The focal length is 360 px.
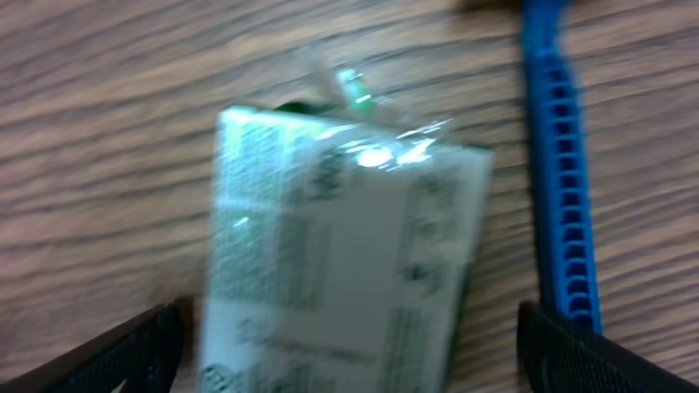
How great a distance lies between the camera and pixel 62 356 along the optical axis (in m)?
0.07

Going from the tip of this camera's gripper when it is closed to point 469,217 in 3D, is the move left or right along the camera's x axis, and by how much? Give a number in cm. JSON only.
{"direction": "right", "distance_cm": 2.5}

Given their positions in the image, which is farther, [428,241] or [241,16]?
[241,16]

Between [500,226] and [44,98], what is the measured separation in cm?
13.5

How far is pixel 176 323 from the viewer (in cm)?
9.5

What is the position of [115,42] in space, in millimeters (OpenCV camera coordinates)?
(-66, -43, 100)

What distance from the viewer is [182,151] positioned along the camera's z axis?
0.10 m

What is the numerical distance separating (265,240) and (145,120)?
2.28 inches

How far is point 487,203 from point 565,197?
19mm

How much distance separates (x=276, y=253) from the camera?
7.2 cm

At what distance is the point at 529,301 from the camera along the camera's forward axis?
0.10 meters

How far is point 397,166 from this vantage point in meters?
0.07

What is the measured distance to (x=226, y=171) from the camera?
73 mm

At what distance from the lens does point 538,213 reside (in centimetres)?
9.7

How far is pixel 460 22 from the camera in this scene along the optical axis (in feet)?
0.32

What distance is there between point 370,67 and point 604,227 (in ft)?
0.26

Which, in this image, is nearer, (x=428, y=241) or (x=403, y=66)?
(x=428, y=241)

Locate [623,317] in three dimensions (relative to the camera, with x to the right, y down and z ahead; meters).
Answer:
(0.078, 0.034, 0.098)

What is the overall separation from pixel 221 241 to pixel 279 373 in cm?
3.0

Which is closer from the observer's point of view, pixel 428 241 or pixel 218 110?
pixel 428 241

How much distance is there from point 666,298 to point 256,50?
0.13m

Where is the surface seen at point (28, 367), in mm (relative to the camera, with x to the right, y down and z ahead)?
(-94, 51, 104)

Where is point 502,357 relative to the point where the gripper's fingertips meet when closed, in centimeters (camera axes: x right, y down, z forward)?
(4.5, 1.1, 0.5)

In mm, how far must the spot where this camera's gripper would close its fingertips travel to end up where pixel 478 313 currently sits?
38
